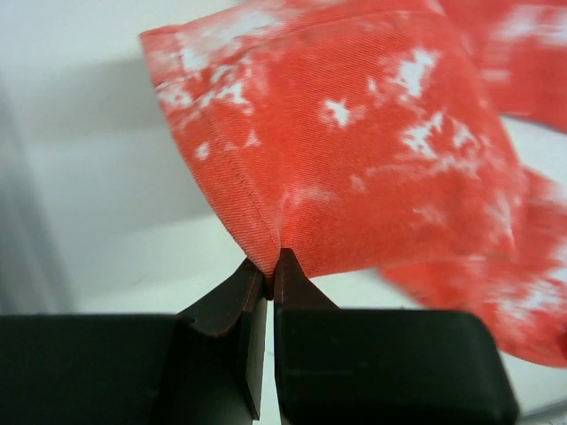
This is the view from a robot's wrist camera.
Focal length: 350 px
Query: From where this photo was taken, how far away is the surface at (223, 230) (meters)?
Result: 0.283 m
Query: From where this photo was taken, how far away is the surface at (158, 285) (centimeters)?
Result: 28.5 cm
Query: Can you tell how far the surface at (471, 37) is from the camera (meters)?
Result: 0.272 m
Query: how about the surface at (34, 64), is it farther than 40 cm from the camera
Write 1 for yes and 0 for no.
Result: 0
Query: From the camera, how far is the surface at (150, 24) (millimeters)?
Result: 236 mm
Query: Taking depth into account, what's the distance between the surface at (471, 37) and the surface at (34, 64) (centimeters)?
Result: 32.0 cm
